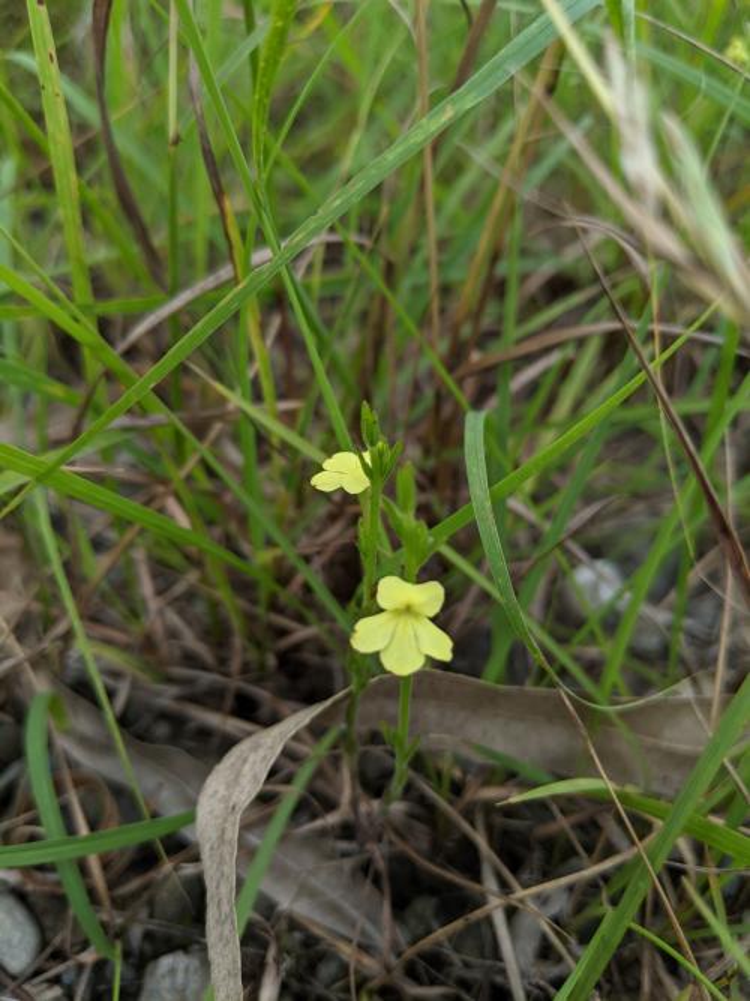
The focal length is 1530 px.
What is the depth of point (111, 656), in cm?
21.0
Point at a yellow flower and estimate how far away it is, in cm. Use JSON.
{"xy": [404, 626], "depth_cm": 15.5}
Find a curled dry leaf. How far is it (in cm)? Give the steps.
Location: (293, 857)
Endpoints: (56, 686), (380, 926)
Apparent size = √((380 - 56)² + (926 - 686)²) = 403 px
Real size ≈ 5.1 cm
Depth = focal length × real size / apparent size = 1530 × 5.1 / 403 = 19.4 cm
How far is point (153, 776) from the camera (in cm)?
20.1
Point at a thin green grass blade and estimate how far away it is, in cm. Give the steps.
Location: (56, 818)
Endpoints: (32, 701), (101, 953)
Apparent size = √((101 - 32)² + (953 - 701)²) = 261 px
Real size ≈ 3.2 cm
Depth = focal length × real size / apparent size = 1530 × 3.2 / 261 = 18.8 cm
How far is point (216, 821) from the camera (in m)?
0.168
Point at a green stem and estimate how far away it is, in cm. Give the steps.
Location: (402, 739)
Endpoints: (396, 799), (410, 674)
Apparent size = √((410 - 396)² + (799 - 674)²) = 126 px
Real size ≈ 1.4 cm
Depth = focal length × real size / apparent size = 1530 × 1.4 / 126 = 17.0 cm
